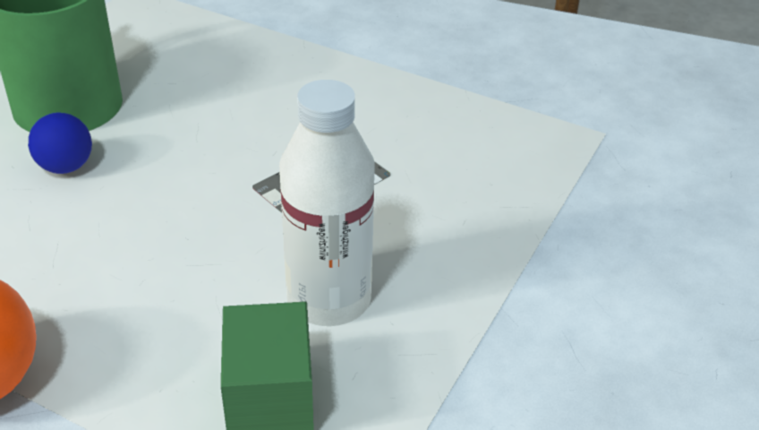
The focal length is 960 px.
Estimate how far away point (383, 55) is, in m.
0.814
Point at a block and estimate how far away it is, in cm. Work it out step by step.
Position in the image: (267, 367)
Edge pixels: (221, 368), (311, 365)
Apparent size = sqrt((311 - 221)**2 + (368 - 365)**2) = 90 px
Actual size ~ 4.6 cm
Distance = focal length * actual size / apparent size = 960 * 4.6 / 90 = 49.1 cm
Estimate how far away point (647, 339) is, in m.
0.580
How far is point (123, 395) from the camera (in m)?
0.537
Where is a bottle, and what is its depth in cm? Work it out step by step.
Position in the image: (328, 207)
Edge pixels: (281, 202), (373, 202)
Apparent size = 373 - 281 = 92 px
Actual size ~ 5.1 cm
Distance = focal length * actual size / apparent size = 960 * 5.1 / 92 = 53.2 cm
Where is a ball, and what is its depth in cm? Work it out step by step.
Position in the image: (59, 142)
Edge pixels: (37, 120), (81, 165)
Apparent size = sqrt((81 - 37)**2 + (165 - 120)**2) = 63 px
Actual size ~ 4.2 cm
Distance = focal length * actual size / apparent size = 960 * 4.2 / 63 = 64.0 cm
